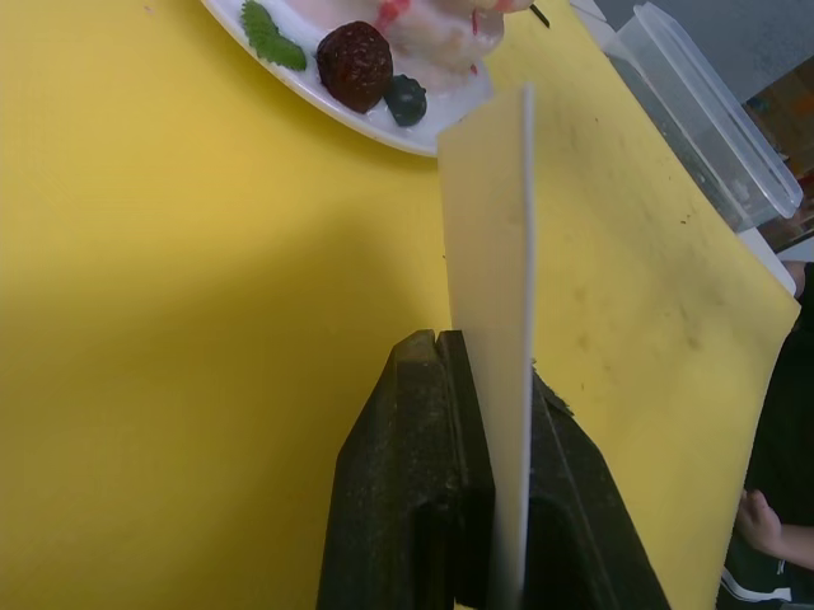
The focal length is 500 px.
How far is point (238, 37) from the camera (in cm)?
10.8
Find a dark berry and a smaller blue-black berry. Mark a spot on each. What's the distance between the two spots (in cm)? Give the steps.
Dark berry: at (356, 64), depth ~ 11.6 cm
Smaller blue-black berry: at (405, 99), depth ~ 13.0 cm
Gap in the image plane ~ 1.2 cm
Depth gap = 13.0 - 11.6 = 1.4 cm
Straight-line distance = sqrt(gap in the image plane**2 + depth gap**2) = sqrt(1.2**2 + 1.4**2) = 1.8 cm
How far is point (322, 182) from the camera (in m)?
0.12
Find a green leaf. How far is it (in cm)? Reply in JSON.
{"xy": [265, 24], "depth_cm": 11.4}
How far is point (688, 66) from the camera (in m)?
0.42
